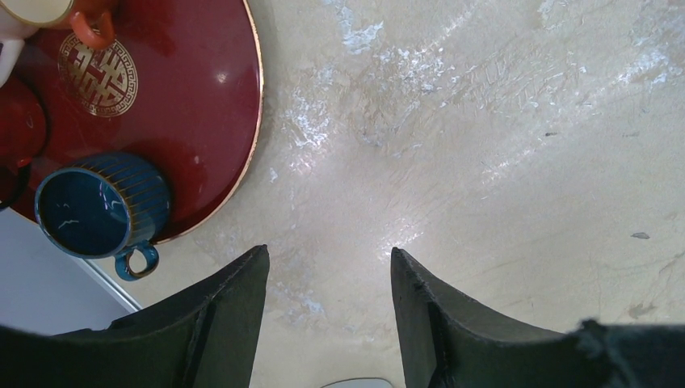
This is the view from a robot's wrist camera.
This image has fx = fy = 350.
1. What distance separates the blue mug at (100, 206) from the camera? Report lengths in inches. Roughly is fine. Just the number.
12
2. From the red tray at (194, 97), how far is the blue mug at (100, 206)? Report lengths in inches. Roughly is fine. Just the number.
5
3. How far is the red tray at (194, 97) from where the picture was taken? Report lengths in inches. Roughly is fine. Just the number.
11
4. Camera distance of the surface at (289, 136)? Report lengths in inches. Roughly is fine. Just the number.
12
